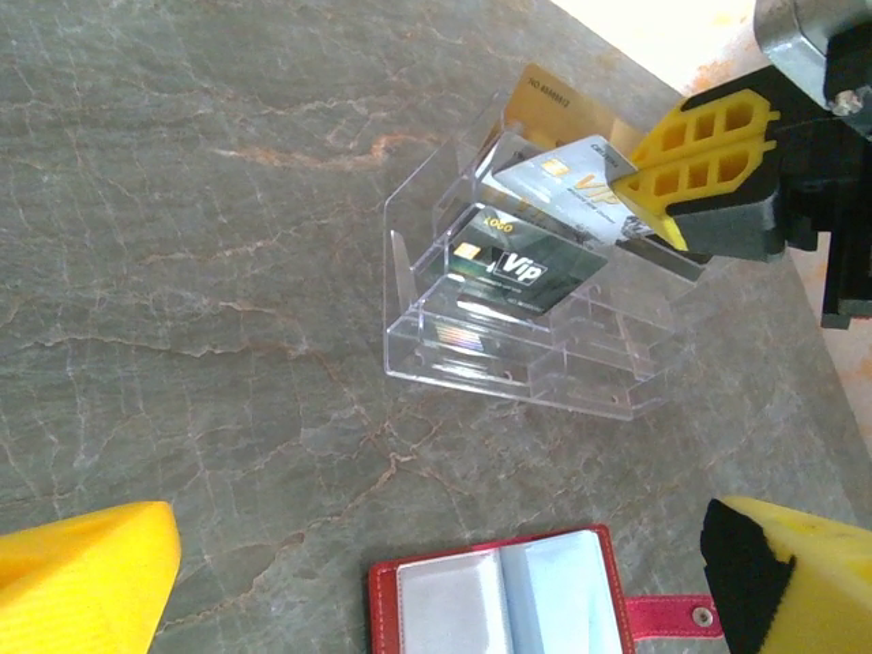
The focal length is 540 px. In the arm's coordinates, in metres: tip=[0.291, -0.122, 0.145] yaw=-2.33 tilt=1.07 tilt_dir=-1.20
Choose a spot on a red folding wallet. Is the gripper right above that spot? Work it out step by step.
Red folding wallet: at (651, 616)
Going straight down, the gripper lands at: (209, 563)
Gap right in the image ≈ 0.251 m
Gap up in the image ≈ -0.023 m
Image right, in the arm's axes = (cos(yaw), sin(yaw)) = (cos(-2.33), sin(-2.33)) = (-0.688, -0.725)
Image up, in the arm's axes = (-sin(yaw), cos(yaw)) = (0.725, -0.688)
Move = gap right * image right + gap up * image up = 0.251 * (-0.688, -0.725) + (-0.023) * (0.725, -0.688) = (-0.189, -0.166) m
Goal = tip + move = (0.291, -0.122) + (-0.189, -0.166) = (0.102, -0.288) m
Length of the move = sqrt((-0.189)^2 + (-0.166)^2) = 0.252 m
Lined up (within 0.02 m)? 0.252 >= 0.02, so no
